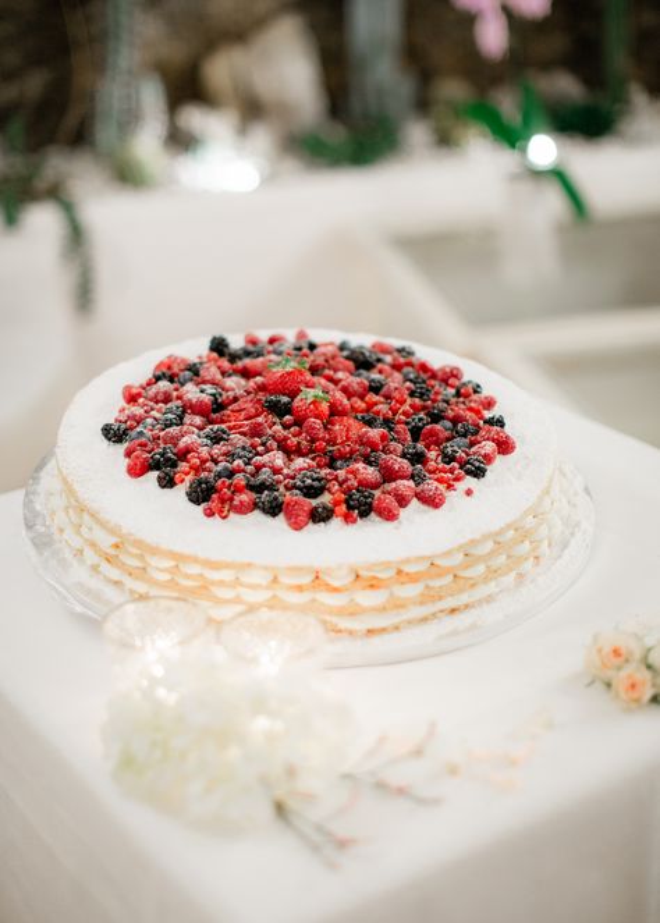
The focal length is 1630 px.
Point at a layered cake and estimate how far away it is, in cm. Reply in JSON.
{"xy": [307, 480], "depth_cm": 126.9}
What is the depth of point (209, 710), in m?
1.06
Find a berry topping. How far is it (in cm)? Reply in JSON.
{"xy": [308, 430], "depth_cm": 133.1}
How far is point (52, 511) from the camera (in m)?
1.37
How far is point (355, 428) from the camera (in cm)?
134.2
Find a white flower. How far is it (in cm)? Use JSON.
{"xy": [223, 742], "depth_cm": 105.7}
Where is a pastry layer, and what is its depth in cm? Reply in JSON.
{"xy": [319, 585], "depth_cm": 123.0}
